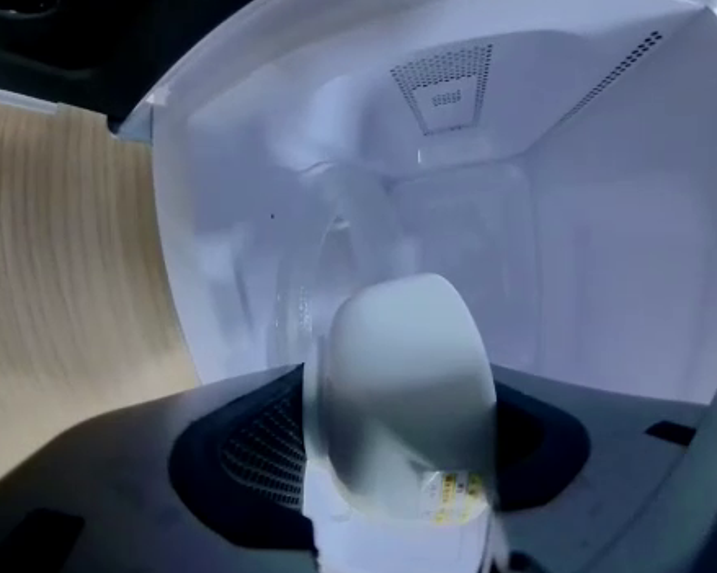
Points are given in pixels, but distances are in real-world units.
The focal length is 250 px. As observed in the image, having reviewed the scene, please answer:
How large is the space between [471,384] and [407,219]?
9.39 inches

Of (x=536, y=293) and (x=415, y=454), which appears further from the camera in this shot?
(x=536, y=293)

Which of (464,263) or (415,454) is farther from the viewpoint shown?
(464,263)

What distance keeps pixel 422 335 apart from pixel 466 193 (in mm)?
230

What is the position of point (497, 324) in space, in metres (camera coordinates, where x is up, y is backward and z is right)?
(-0.051, -0.278, 0.168)

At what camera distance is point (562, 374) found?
0.21 m

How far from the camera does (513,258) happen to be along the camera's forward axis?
0.817 feet

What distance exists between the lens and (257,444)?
7.5 centimetres

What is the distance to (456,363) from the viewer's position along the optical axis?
0.259 feet

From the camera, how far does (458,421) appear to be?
74mm

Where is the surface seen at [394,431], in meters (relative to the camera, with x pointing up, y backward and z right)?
(-0.050, -0.079, 0.011)

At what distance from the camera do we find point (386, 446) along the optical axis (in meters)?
0.08

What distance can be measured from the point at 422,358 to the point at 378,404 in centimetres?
2.2

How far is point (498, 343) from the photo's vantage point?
0.28 meters

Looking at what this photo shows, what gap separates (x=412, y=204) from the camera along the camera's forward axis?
27.6 centimetres

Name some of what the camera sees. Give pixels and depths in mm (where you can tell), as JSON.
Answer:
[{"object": "glass turntable", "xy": [330, 258]}, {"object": "white bowl", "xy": [400, 374], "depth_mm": 82}]

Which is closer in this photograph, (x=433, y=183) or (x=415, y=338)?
(x=415, y=338)

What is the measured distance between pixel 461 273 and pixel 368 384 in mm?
235
